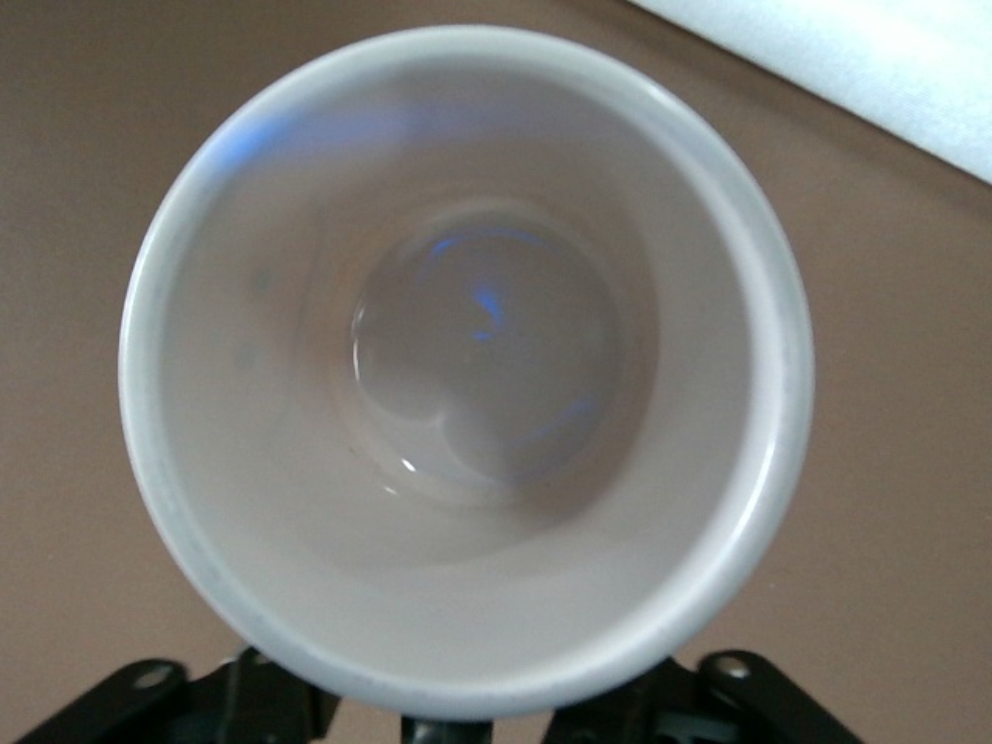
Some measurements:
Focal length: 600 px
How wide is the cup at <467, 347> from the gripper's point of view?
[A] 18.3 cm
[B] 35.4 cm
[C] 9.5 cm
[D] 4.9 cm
[C]
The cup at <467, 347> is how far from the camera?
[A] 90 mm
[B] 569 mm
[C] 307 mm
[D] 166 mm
[D]
